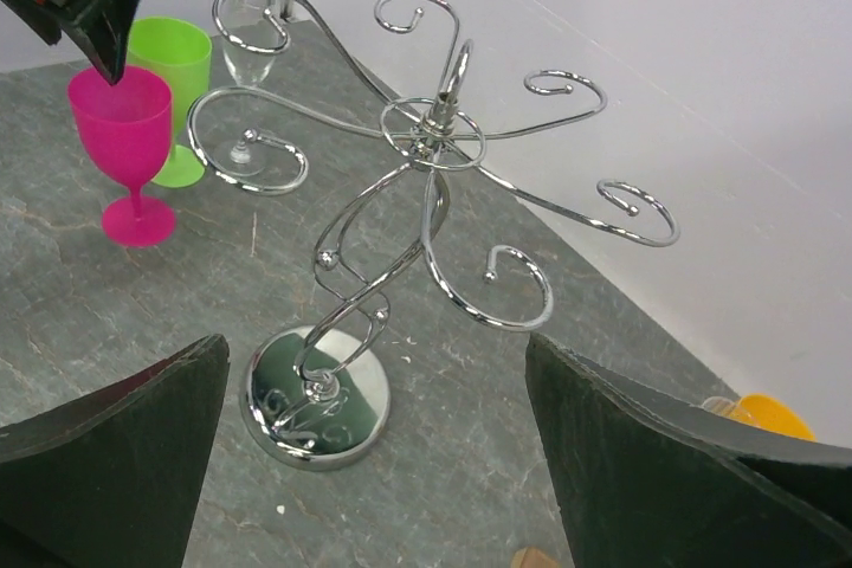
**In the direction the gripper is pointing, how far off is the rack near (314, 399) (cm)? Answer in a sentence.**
The remaining forward travel before the fingers are even with the rack near (314, 399) is 13.9 centimetres.

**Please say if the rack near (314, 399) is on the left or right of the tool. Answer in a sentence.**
Aligning the TCP with the rack near (314, 399) requires a shift to the left.

